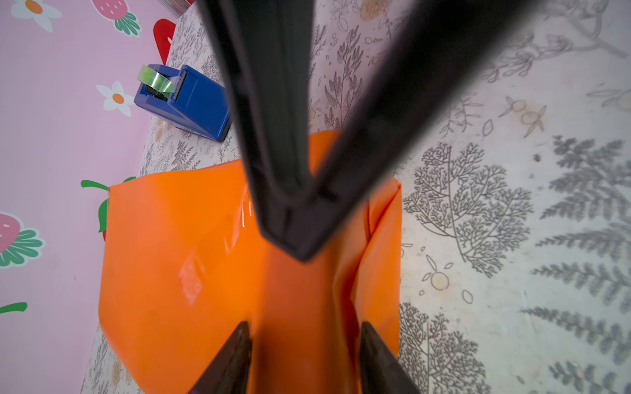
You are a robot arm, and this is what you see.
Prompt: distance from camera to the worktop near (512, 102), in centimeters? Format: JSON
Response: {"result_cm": 12.6}

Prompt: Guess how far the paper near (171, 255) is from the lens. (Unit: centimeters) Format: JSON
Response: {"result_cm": 12.8}

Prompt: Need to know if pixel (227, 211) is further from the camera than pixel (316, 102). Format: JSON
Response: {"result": false}

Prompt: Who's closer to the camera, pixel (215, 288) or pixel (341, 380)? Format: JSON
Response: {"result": "pixel (341, 380)"}

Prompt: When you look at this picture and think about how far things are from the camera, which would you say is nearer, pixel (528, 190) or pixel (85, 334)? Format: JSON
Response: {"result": "pixel (528, 190)"}

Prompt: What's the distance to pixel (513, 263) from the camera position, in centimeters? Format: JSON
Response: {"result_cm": 11.0}

